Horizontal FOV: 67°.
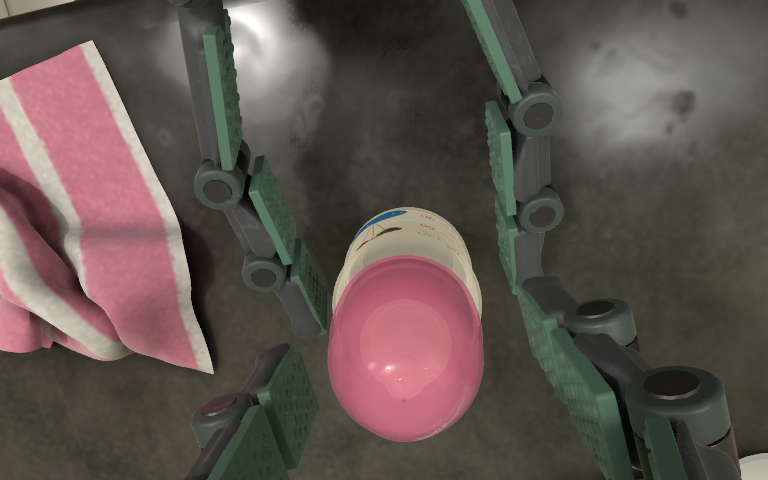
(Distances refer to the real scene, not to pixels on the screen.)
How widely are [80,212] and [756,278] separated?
0.322 metres

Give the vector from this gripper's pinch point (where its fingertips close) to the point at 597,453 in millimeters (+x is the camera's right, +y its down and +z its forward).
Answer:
(36, 6, -44)

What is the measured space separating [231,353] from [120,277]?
0.068 m

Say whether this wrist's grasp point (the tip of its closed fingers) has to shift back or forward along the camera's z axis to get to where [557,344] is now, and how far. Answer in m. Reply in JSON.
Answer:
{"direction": "back", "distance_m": 0.033}

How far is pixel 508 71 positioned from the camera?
0.568ft

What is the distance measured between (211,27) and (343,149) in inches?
4.33

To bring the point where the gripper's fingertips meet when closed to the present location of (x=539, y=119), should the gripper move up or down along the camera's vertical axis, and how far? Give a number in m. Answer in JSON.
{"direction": "up", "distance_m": 0.076}

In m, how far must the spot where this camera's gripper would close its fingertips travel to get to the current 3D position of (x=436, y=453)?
0.154

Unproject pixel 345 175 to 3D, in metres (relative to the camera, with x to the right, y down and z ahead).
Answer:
(-0.018, -0.030, 0.272)

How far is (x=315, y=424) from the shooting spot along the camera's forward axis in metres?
0.301

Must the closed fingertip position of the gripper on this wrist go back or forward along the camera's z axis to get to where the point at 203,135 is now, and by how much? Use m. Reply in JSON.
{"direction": "forward", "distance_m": 0.021}

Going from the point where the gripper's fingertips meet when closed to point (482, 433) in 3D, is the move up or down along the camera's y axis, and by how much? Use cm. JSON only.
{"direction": "down", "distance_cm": 6.0}

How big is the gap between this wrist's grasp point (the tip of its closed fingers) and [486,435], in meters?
0.151

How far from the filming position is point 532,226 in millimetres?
209

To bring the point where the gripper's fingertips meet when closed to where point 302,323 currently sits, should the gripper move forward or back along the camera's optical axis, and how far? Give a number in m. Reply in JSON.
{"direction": "forward", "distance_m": 0.067}

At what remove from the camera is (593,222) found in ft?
0.891

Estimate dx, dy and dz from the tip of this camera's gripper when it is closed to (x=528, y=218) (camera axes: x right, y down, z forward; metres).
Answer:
(0.042, -0.046, 0.041)

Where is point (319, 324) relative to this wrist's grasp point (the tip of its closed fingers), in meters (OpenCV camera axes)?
(-0.035, -0.004, 0.069)

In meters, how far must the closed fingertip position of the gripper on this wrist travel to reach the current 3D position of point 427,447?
0.152

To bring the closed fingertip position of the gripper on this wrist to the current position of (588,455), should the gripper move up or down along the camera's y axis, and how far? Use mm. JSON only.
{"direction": "down", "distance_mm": 71}
